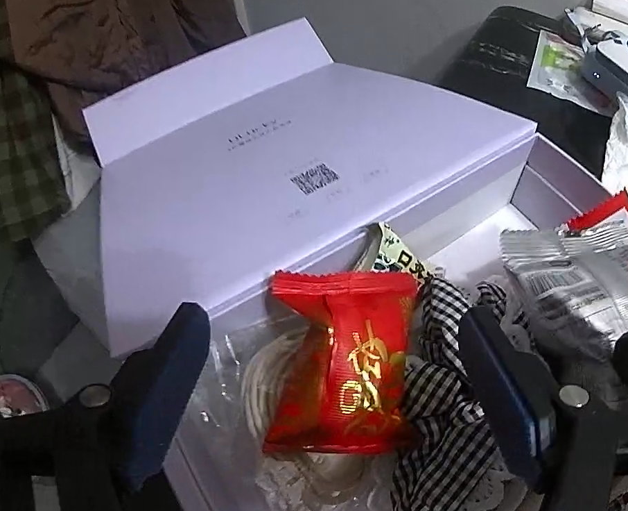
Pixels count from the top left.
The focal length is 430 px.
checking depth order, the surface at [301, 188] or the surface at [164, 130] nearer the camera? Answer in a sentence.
Weighing the surface at [301, 188] against the surface at [164, 130] for camera distance, the nearer is the surface at [301, 188].
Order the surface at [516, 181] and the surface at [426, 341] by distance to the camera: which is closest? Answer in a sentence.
Of the two, the surface at [516, 181] and the surface at [426, 341], the one nearest the camera is the surface at [426, 341].
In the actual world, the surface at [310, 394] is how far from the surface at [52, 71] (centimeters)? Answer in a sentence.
The vector from the surface at [310, 394] to the surface at [52, 71] has a length of 50.5 centimeters.
